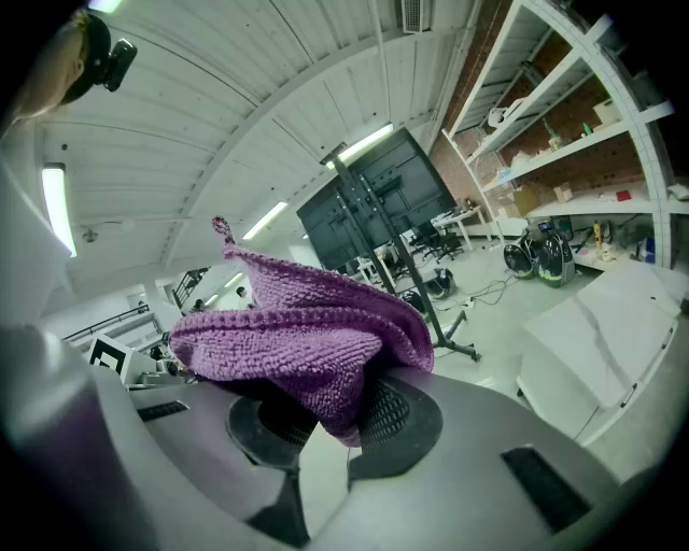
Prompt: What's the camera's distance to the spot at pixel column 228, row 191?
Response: approximately 203.1 centimetres

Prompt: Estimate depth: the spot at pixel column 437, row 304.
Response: approximately 185.3 centimetres

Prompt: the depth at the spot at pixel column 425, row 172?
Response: approximately 90.9 centimetres

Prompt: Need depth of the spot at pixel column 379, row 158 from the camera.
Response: approximately 102.9 centimetres

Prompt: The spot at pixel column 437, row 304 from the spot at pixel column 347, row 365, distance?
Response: approximately 217.3 centimetres

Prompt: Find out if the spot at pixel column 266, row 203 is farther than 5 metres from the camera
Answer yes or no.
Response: no

